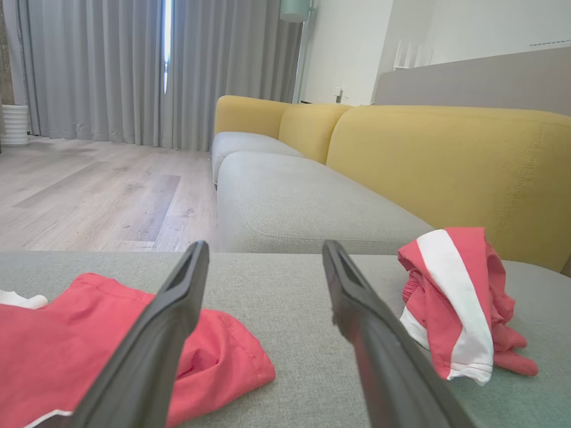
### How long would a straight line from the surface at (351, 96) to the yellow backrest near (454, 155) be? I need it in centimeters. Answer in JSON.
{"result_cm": 143.5}

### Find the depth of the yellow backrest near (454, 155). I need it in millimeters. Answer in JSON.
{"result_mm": 854}

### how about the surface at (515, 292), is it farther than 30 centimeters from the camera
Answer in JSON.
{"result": true}

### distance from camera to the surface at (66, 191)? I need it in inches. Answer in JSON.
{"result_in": 61.6}

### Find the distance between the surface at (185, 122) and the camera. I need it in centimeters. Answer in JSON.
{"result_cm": 334.8}

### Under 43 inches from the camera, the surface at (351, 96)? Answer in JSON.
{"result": false}

